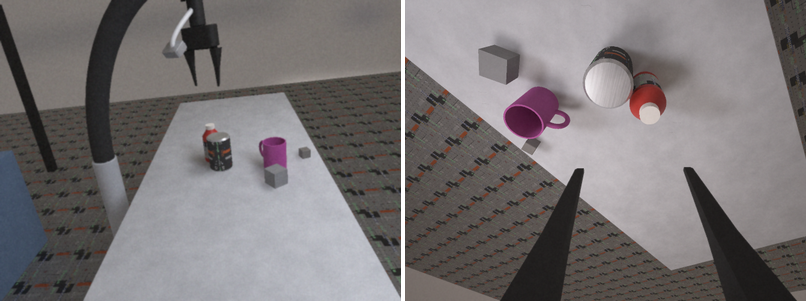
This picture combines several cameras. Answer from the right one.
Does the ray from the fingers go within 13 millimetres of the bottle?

no

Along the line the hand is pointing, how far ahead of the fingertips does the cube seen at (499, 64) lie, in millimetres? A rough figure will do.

225

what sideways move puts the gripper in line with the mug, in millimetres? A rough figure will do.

left by 202

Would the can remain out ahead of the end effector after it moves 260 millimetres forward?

no

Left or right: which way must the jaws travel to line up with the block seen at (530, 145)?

left

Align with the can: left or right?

left

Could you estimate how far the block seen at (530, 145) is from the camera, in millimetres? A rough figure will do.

444

